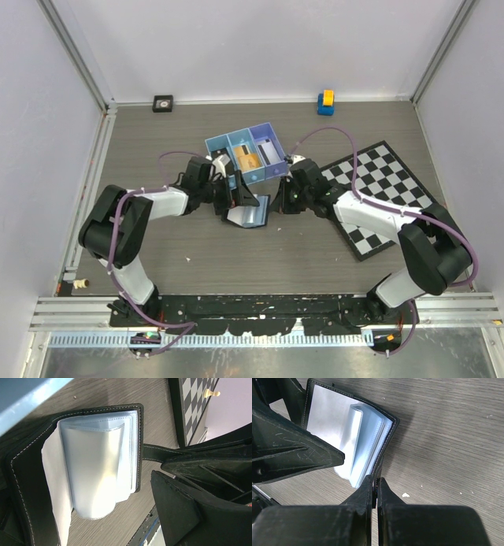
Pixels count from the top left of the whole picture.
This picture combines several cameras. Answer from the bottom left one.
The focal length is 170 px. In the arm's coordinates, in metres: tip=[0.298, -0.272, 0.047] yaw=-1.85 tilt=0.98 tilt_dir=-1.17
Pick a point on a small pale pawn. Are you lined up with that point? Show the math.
Small pale pawn: at (210, 393)
Where the gripper would land if lowered straight down: (100, 472)
Gap right in the picture ≈ 0.405 m
Gap up in the picture ≈ 0.067 m
Picture right, in the arm's axes = (cos(yaw), sin(yaw)) = (cos(-1.85), sin(-1.85)) = (-0.276, -0.961)
Picture up, in the arm's axes = (-sin(yaw), cos(yaw)) = (0.961, -0.276)
Move = gap right * picture right + gap up * picture up = 0.405 * (-0.276, -0.961) + 0.067 * (0.961, -0.276) = (-0.047, -0.408) m
Goal = tip + move = (0.298, -0.272) + (-0.047, -0.408) = (0.251, -0.680) m
Length of the move = sqrt((-0.047)^2 + (-0.408)^2) = 0.411 m
Lined up (within 0.02 m)? 0.411 >= 0.02, so no
